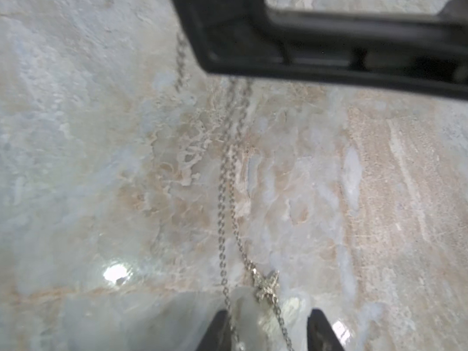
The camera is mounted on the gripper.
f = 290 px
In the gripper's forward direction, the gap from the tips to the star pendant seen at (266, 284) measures 2.3 cm.
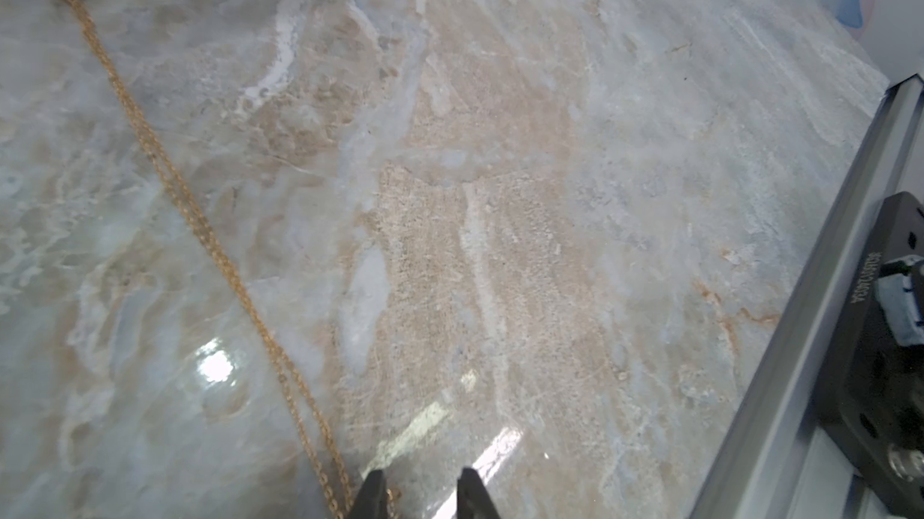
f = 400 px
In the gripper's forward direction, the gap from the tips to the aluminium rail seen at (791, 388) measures 7.0 cm.
